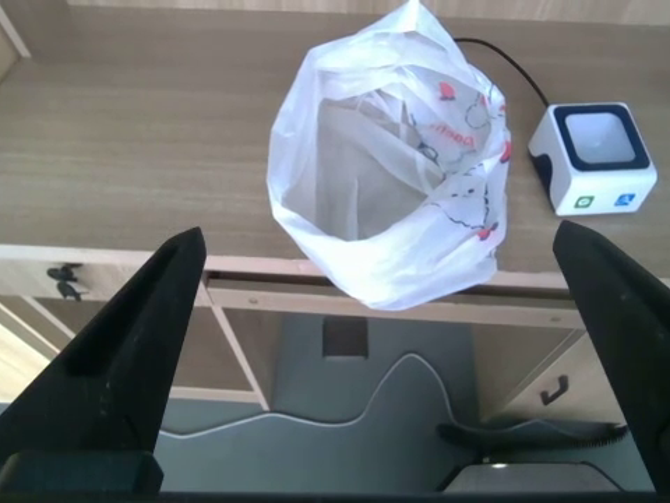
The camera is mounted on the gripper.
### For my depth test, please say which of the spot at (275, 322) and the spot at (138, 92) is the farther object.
the spot at (275, 322)

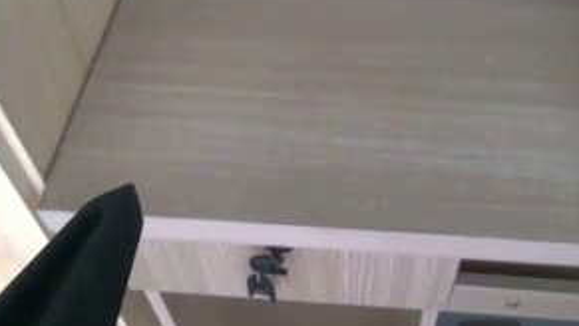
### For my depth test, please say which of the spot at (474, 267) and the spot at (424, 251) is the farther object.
the spot at (474, 267)

